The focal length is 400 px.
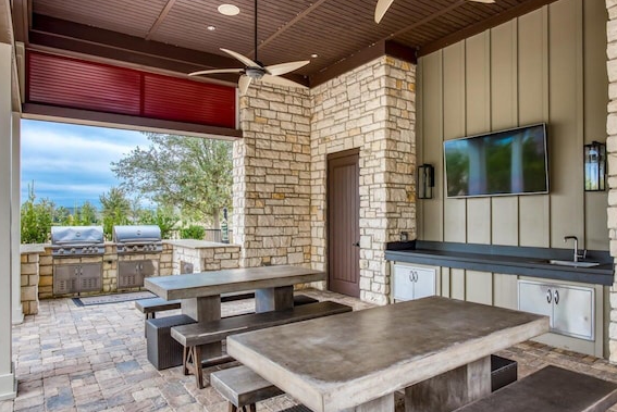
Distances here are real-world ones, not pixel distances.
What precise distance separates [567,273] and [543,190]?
1034 millimetres

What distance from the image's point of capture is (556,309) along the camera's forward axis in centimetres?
389

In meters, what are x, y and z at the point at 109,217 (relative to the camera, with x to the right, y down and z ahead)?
(-4.03, 0.24, 8.17)

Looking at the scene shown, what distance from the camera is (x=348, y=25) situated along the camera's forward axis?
5181mm

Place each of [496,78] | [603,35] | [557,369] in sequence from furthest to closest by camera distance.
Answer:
[496,78], [603,35], [557,369]

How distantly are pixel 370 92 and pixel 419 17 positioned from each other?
3.98 feet

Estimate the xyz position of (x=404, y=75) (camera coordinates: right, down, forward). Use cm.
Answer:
(138, -188, 584)

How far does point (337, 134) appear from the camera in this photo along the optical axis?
6.54 metres

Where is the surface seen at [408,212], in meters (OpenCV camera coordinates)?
(1.45, 0.10, 5.88)

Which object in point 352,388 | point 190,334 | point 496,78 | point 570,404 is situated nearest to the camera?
point 352,388

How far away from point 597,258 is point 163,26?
5.58 meters

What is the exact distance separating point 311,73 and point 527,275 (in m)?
4.66

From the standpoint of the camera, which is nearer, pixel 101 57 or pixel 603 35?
pixel 603 35

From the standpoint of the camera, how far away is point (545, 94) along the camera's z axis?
451 centimetres

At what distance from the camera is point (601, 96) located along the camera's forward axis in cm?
405

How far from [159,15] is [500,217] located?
4.77m

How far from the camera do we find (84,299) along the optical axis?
248 inches

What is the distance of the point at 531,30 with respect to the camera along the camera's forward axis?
4621mm

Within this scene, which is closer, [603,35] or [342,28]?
[603,35]

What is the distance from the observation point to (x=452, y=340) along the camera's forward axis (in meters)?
1.96

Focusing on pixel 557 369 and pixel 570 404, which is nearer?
pixel 570 404

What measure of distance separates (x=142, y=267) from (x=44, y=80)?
10.9 ft

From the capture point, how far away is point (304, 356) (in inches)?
68.8
